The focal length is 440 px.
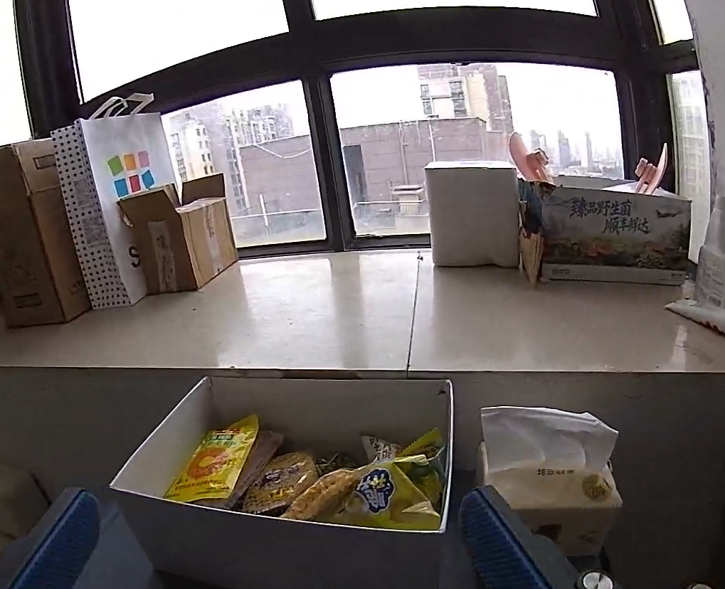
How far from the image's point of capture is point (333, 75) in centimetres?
90.1

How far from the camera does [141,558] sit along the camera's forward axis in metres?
0.358

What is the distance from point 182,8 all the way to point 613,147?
42.19 inches

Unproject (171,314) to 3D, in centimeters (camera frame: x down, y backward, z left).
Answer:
(2.9, -70.3, 32.6)

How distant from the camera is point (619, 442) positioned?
0.435 m

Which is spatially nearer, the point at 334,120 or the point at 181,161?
the point at 334,120

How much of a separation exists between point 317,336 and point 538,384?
0.280 metres

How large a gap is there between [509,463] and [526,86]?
2.693 ft

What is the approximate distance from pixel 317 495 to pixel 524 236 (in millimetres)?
536

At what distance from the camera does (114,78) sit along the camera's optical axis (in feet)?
3.153

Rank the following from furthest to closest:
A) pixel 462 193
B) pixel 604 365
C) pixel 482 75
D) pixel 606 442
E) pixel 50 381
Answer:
pixel 482 75 > pixel 462 193 > pixel 50 381 > pixel 604 365 > pixel 606 442

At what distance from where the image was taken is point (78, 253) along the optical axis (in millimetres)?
763

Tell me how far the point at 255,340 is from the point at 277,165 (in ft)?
1.858

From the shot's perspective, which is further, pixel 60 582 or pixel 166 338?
pixel 166 338

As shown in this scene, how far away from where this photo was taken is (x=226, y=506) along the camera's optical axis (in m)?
0.361

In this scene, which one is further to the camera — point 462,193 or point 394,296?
point 462,193

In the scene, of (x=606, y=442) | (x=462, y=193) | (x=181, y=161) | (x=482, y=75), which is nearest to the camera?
(x=606, y=442)

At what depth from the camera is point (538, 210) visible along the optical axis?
68.0cm

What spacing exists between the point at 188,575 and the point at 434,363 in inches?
13.30

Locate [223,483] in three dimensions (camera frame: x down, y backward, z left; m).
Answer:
(0.179, -0.374, 0.130)

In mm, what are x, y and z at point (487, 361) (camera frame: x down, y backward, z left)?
(68, -460, -138)

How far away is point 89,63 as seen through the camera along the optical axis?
94.6 cm

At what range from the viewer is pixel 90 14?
34.93 inches
